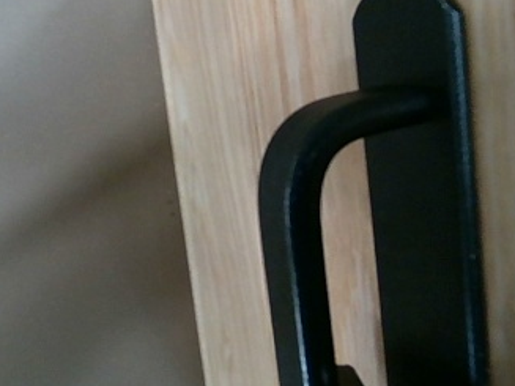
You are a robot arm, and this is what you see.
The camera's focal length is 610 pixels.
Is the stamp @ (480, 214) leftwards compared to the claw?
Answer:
I can't tell, because I don't see any stamp.
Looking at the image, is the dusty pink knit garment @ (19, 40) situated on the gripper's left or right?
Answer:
The camera can't see the dusty pink knit garment from here.
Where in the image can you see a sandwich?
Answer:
There isn't a sandwich in this view.
